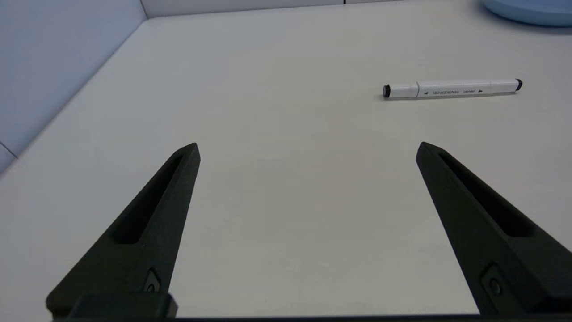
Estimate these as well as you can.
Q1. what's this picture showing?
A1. A wrist or gripper camera view of a white surface with a white, dark-ended marker lying on it, dark gripper fingers in front and part of a blue object at the top right.

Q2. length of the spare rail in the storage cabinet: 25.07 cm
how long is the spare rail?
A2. 25.07 cm

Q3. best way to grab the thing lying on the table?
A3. pinch across its middle, fingers on either long side

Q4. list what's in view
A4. marker, gripper fingers, white surface, part of a blue object

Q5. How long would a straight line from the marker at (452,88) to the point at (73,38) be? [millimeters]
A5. Roughly 500 mm

